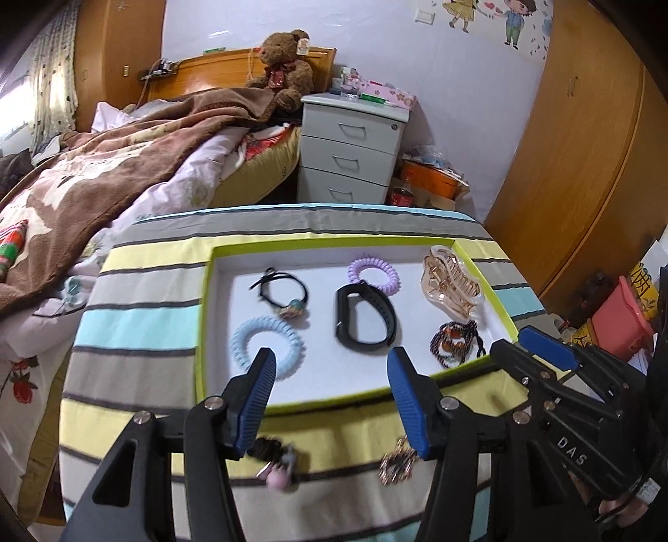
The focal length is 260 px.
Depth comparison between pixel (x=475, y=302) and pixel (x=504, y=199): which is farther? pixel (x=504, y=199)
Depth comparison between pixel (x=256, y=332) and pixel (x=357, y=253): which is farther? pixel (x=357, y=253)
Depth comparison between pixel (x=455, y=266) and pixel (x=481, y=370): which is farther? pixel (x=455, y=266)
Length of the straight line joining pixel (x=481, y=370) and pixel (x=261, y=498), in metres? 0.217 m
